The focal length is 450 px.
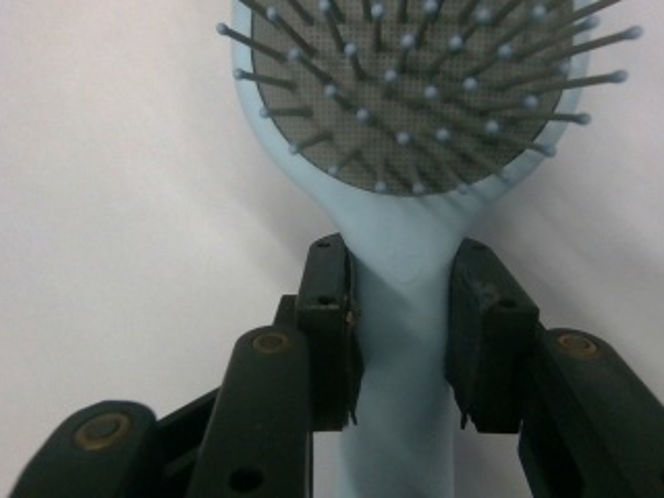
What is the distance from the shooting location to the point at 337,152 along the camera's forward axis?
7.8 cm

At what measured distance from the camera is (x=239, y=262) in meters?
0.125

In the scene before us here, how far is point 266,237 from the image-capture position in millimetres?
124

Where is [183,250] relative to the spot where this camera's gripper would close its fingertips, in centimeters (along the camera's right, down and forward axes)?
(-5.4, -0.6, 1.4)

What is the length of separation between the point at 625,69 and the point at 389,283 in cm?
9.6

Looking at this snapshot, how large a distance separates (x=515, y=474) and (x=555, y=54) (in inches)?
4.27

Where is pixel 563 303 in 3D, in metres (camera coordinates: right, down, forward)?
(0.064, 0.015, 0.121)

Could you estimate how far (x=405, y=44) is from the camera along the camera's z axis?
0.233 ft

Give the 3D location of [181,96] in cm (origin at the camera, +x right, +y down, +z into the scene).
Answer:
(-4.1, -4.2, 12.5)

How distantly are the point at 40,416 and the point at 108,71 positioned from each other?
9.7 cm

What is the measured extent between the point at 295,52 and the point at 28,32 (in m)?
0.098

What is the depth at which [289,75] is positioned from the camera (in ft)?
0.252

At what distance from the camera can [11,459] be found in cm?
13.0

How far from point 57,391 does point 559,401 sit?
0.129 m

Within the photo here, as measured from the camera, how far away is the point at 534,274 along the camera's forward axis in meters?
0.121

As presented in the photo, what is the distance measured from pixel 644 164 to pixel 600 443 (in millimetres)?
100

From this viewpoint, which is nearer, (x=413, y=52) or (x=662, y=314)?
(x=413, y=52)

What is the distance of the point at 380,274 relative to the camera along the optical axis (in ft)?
0.273

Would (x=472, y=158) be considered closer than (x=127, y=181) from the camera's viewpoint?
Yes

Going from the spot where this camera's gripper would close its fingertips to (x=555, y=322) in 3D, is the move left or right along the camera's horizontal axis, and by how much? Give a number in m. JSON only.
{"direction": "right", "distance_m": 0.048}

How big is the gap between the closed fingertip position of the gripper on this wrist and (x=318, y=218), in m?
0.026

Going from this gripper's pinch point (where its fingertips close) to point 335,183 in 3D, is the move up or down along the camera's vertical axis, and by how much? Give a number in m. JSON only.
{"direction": "up", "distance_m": 0.018}

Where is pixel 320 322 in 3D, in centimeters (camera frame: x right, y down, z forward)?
(-0.2, 1.2, 7.1)

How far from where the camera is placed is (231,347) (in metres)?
0.126

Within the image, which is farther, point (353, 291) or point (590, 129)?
point (590, 129)
